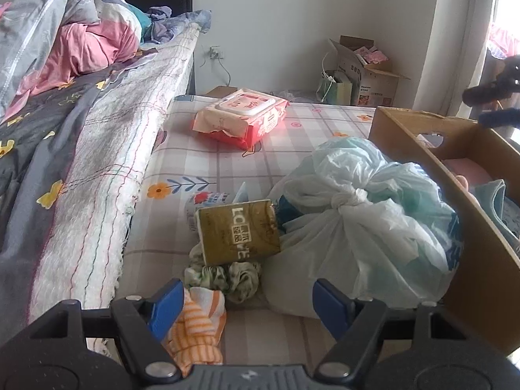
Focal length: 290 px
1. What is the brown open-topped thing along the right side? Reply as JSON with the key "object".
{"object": "cardboard box"}
2. In this image, which is closer: the gold pack seen at <240, 232> or the red wipes pack seen at <245, 114>?
The gold pack is nearer the lens.
3. Out of the green scrunched cloth seen at <223, 277> and the checked mattress seen at <205, 167>, which is closer in?
The green scrunched cloth is nearer the lens.
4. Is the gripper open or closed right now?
It's open.
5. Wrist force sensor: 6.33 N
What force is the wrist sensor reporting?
6.33 N
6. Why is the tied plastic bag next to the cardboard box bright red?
It isn't red; the tied plastic bag is whitish and translucent.
